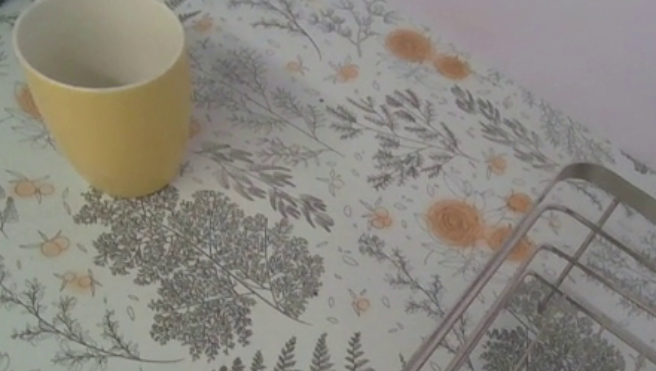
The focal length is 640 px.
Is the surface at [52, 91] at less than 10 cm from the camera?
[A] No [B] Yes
[A]
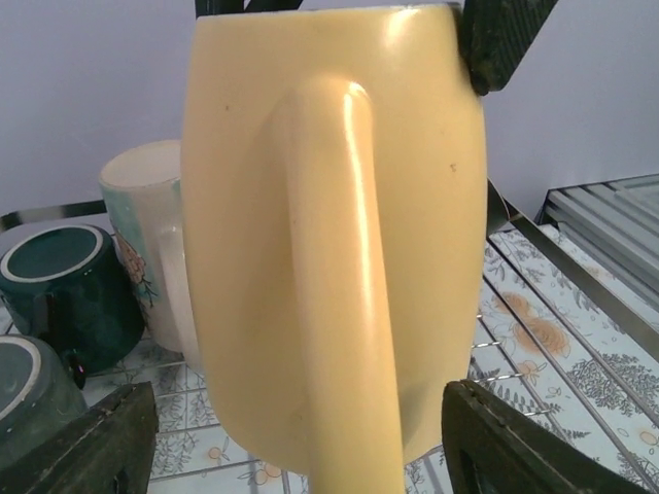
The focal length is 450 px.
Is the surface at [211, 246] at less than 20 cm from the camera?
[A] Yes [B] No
[A]
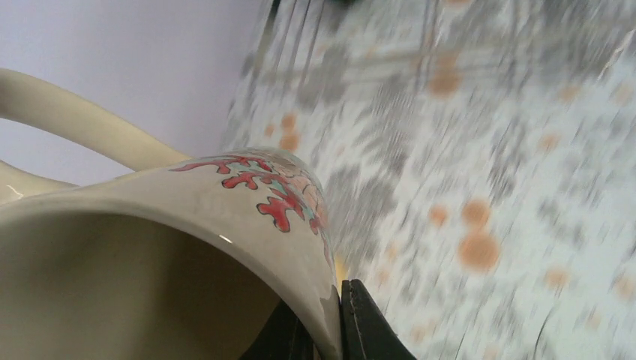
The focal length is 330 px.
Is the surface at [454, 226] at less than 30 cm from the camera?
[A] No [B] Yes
[A]
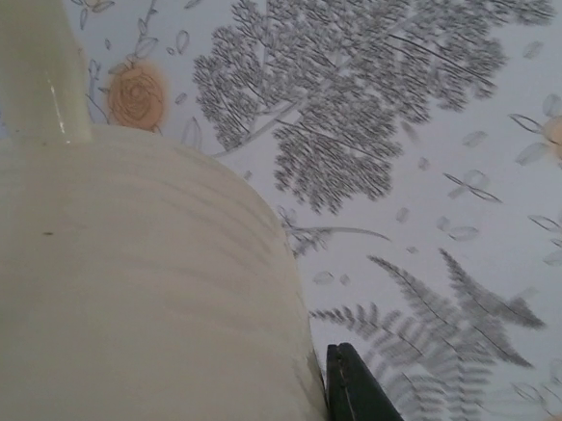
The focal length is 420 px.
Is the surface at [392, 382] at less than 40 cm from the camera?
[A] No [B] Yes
[B]
